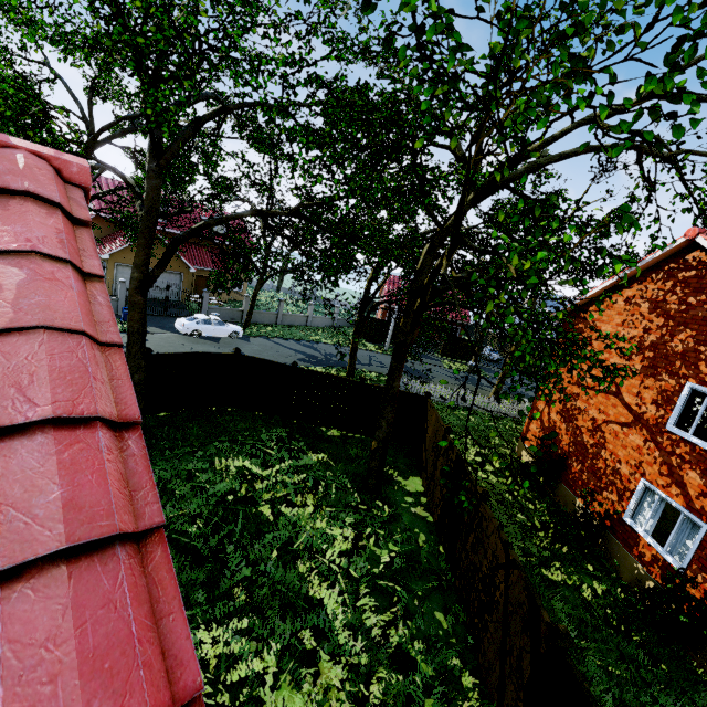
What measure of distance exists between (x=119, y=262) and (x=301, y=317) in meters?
16.0

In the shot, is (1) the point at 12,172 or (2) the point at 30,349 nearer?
(2) the point at 30,349

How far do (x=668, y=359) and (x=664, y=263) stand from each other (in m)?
3.22

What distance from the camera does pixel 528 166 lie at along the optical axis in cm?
978

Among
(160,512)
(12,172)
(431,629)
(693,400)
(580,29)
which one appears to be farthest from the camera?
(693,400)

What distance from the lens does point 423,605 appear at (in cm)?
768

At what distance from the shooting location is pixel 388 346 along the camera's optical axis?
111 feet

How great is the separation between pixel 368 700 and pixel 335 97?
1188 cm

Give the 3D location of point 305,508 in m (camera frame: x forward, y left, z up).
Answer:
(9.70, 1.32, -4.26)

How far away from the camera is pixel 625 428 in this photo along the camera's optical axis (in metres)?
11.2

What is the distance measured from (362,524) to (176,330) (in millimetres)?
20440

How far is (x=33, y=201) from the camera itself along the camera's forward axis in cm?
185

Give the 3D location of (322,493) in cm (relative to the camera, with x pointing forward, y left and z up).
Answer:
(1085, 97, -429)

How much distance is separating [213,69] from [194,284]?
3090cm

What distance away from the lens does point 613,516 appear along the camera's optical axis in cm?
1094

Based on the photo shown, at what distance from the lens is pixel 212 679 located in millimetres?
5762

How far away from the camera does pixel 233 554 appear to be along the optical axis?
25.8 ft

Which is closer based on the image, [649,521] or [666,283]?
[649,521]

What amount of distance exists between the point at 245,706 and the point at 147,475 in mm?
6475

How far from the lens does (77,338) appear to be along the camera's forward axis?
4.76 feet

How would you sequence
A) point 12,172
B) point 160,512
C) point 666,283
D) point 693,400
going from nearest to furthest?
point 160,512, point 12,172, point 693,400, point 666,283

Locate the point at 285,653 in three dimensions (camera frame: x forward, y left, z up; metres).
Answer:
(6.41, 1.23, -5.44)

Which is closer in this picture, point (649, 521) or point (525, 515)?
point (649, 521)
